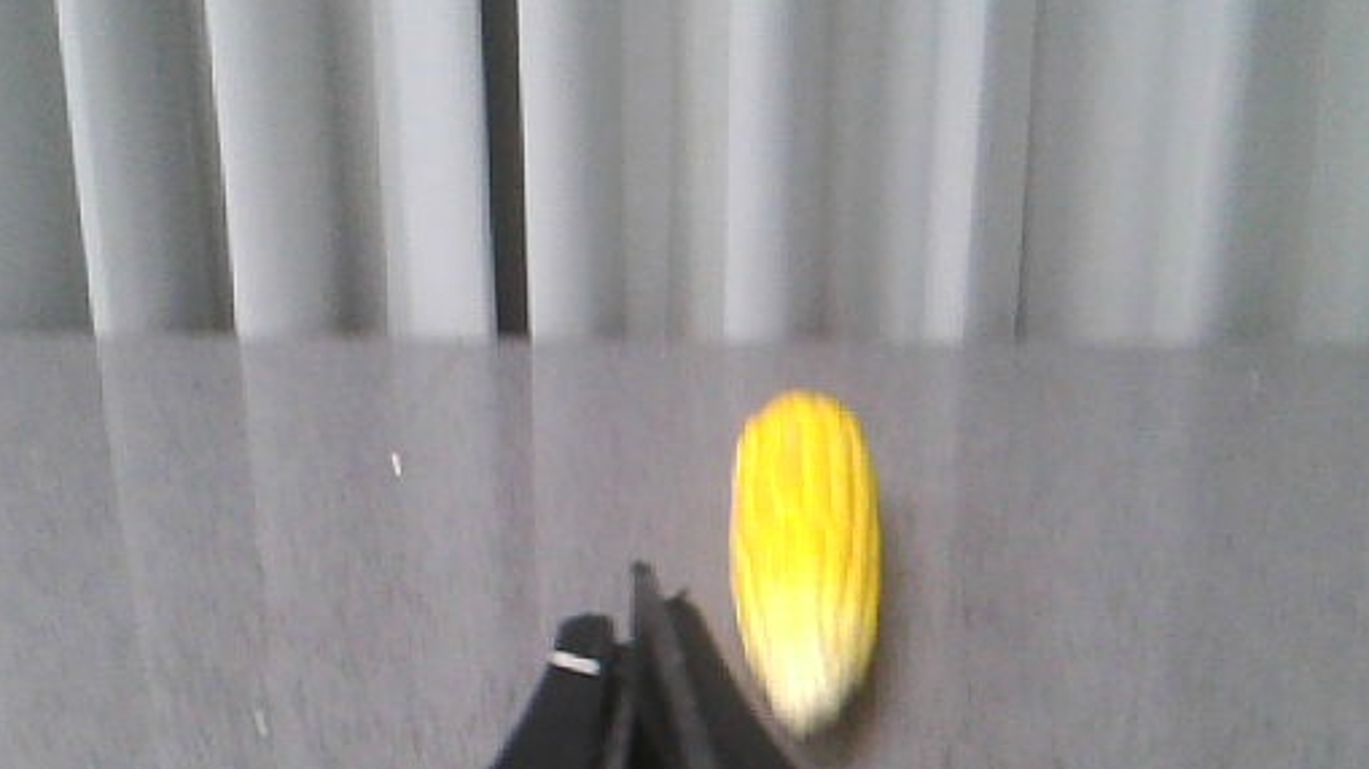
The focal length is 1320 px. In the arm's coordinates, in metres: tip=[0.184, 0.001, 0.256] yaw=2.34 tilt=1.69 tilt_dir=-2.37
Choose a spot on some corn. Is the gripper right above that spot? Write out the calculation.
Corn: pixel (802, 520)
Spot straight below the gripper: below the image
Offset right in the image ≈ 0.046 m
Offset up in the image ≈ 0.282 m
Image right, in the arm's axes = (cos(yaw), sin(yaw)) = (cos(2.34), sin(2.34)) = (-0.696, 0.718)
Image up, in the arm's axes = (-sin(yaw), cos(yaw)) = (-0.718, -0.696)
Move = offset right × image right + offset up × image up = 0.046 × (-0.696, 0.718) + 0.282 × (-0.718, -0.696) = (-0.234, -0.163) m
Goal = tip + move = (0.184, 0.001) + (-0.234, -0.163) = (-0.050, -0.162) m
Length of the move = √((-0.234)² + (-0.163)²) = 0.285 m
Lined up (within 0.02 m)? 0.285 ≥ 0.02, so no
